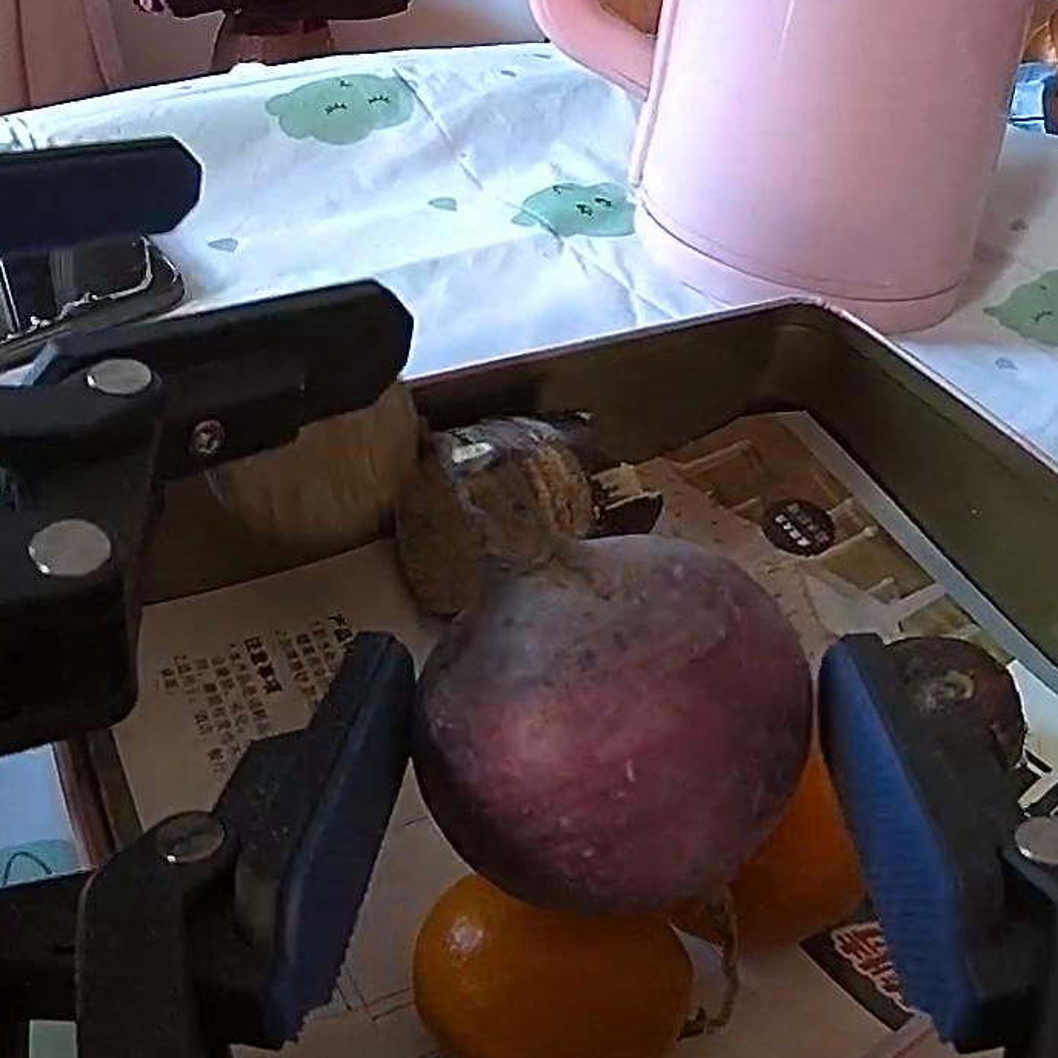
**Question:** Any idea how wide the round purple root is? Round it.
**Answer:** 2 inches.

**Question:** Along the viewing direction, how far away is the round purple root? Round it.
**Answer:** 4 inches.

